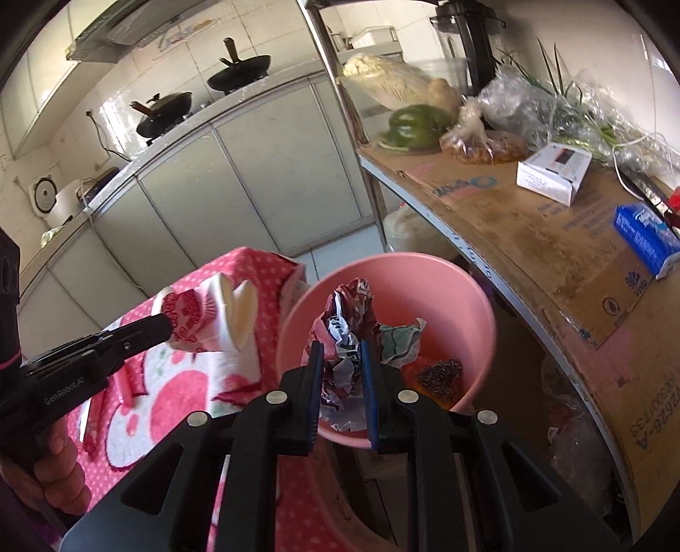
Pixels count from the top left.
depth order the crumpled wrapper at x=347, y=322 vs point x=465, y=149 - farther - Point x=465, y=149.
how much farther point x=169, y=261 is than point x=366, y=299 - 91cm.
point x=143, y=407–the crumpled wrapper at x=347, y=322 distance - 30cm.
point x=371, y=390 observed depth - 8cm.
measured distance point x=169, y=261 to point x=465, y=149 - 124cm.
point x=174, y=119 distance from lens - 86cm.
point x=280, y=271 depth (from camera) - 40cm.
